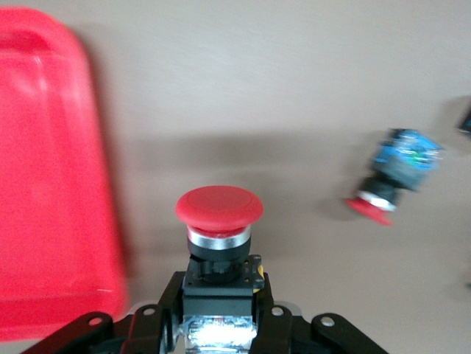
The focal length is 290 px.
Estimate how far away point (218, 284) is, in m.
0.132
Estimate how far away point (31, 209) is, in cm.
25.5
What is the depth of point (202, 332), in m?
0.133
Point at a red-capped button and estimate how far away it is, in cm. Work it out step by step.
Position in the image: (211, 208)
Opposite edges: (176, 209), (263, 209)
Span in the image = 263 − 176 = 87 px
Physical span ≈ 3.9 cm
Depth = focal length × physical span ÷ span in the image = 290 × 3.9 ÷ 87 = 13.0 cm
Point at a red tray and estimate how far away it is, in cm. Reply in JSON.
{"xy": [61, 265], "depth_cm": 26.9}
